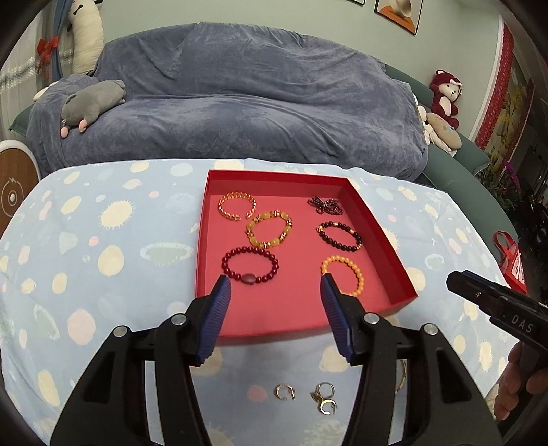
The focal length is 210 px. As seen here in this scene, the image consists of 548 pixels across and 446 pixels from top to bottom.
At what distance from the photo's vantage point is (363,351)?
0.062 meters

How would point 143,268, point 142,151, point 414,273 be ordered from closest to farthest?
point 143,268, point 414,273, point 142,151

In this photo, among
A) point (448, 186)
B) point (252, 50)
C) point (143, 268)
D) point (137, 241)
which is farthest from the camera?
point (252, 50)

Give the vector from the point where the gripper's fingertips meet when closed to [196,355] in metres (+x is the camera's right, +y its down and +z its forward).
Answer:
(-0.028, 0.013, -0.069)

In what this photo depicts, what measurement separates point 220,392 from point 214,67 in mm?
1303

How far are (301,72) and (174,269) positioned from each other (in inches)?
48.78

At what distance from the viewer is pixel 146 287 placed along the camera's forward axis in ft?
0.678

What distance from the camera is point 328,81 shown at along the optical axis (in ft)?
3.436

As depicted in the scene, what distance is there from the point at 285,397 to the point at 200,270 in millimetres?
154

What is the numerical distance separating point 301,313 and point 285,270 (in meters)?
0.060

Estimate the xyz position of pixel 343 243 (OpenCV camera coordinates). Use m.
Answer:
(0.105, 0.031, 0.310)

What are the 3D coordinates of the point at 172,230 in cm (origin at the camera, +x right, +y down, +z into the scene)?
(-14.5, 1.0, 27.4)

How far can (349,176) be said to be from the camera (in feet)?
1.493

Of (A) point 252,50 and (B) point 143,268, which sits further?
(A) point 252,50

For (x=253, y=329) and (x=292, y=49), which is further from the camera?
(x=292, y=49)

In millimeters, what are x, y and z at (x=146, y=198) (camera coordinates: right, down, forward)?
(-219, -42, 310)

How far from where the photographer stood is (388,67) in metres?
1.180

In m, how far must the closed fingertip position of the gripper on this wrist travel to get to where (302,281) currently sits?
0.133

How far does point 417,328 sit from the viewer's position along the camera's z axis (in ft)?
0.705

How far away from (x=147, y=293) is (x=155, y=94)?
124.6 cm

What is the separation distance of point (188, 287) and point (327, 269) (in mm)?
178

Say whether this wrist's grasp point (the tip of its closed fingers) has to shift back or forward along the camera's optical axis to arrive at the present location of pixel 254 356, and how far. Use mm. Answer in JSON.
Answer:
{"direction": "forward", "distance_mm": 49}

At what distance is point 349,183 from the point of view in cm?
35.2

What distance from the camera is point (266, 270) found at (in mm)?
256

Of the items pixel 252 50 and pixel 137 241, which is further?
pixel 252 50

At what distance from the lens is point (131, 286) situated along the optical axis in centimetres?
20.0

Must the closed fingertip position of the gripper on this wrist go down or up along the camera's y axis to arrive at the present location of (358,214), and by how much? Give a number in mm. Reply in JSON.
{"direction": "up", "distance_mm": 48}
